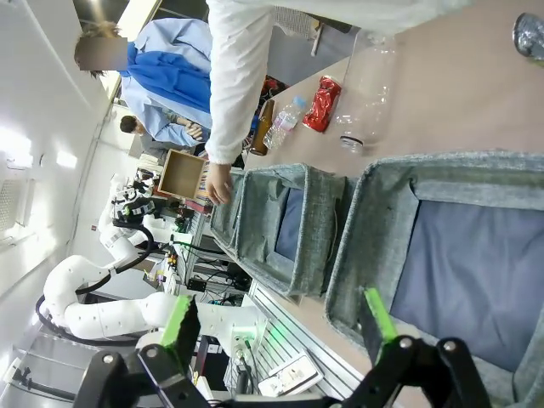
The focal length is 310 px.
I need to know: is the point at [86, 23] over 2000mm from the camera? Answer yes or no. yes
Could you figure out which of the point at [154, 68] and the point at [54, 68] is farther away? the point at [54, 68]
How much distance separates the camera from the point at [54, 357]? 3087mm
